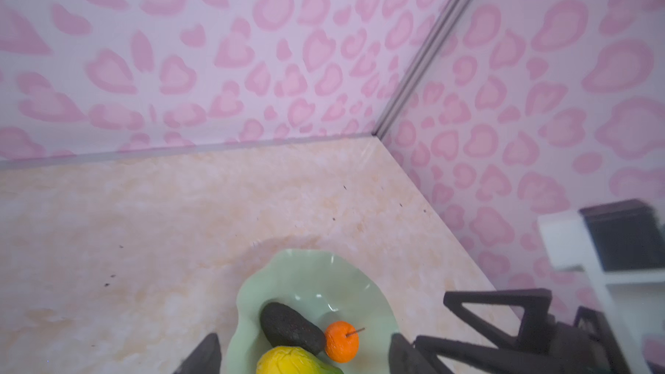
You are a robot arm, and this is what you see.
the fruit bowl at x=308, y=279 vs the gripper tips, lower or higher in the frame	higher
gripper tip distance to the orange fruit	27.0 centimeters
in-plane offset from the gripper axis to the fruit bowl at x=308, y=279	0.9 centimeters to the right and 17.7 centimeters down
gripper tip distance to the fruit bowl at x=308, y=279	29.1 centimeters
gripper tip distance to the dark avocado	23.8 centimeters
